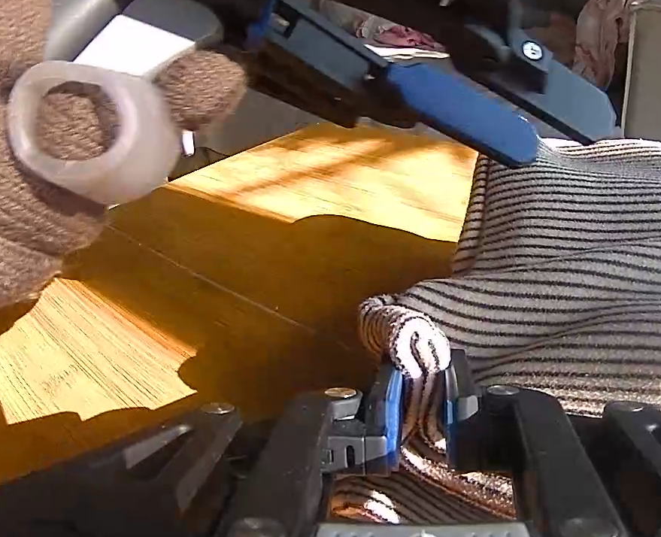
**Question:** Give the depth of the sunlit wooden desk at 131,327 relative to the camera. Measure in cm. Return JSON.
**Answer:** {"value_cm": 26.7}

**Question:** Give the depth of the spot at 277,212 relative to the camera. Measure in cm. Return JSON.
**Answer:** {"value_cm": 36.9}

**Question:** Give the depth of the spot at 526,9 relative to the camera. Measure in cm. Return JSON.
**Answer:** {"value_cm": 118.3}

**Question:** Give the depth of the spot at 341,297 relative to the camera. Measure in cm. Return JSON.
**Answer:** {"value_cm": 27.8}

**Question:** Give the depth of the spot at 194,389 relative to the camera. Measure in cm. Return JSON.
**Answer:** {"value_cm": 22.7}

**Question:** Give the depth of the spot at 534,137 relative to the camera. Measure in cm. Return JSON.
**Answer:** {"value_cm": 18.3}

